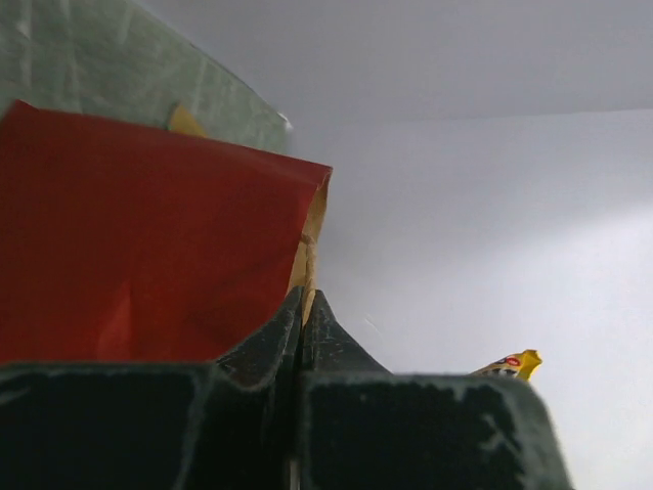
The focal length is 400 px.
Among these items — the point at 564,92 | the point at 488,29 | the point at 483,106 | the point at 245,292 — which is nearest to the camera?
the point at 245,292

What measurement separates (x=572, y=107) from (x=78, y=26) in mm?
825

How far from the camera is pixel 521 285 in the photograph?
82.6cm

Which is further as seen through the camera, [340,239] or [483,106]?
[340,239]

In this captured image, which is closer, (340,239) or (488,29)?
(488,29)

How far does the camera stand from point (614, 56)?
0.578m

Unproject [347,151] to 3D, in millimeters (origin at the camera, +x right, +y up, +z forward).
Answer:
(49, 217, 934)

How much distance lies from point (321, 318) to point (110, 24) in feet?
1.594

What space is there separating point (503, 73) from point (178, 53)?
0.499 m

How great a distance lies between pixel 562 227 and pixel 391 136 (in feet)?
1.323

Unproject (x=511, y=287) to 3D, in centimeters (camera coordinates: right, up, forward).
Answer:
(38.5, -9.0, 83.2)

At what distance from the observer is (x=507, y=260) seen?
833mm

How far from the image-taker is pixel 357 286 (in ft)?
3.043

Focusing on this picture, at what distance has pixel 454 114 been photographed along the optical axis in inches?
33.24

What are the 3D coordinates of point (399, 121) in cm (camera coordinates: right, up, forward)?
(16.4, 27.7, 89.8)

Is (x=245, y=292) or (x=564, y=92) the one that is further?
(x=564, y=92)

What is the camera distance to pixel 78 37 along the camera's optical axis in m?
0.406

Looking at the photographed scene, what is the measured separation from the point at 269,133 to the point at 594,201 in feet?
2.191

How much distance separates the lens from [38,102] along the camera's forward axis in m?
0.368

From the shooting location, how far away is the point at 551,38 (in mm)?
535

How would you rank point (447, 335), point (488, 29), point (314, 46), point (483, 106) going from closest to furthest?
point (488, 29)
point (314, 46)
point (483, 106)
point (447, 335)

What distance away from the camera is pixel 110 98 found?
0.446m

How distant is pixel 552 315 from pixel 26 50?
91.8 cm
